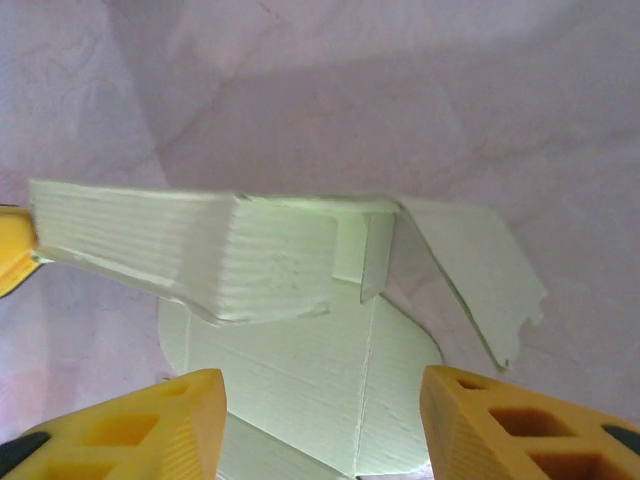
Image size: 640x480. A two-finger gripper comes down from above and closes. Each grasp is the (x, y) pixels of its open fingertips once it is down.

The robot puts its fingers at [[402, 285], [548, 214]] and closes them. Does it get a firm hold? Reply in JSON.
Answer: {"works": true}

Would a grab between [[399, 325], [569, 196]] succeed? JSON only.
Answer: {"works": true}

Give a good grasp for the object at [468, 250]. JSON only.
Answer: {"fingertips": [[433, 293], [537, 266]]}

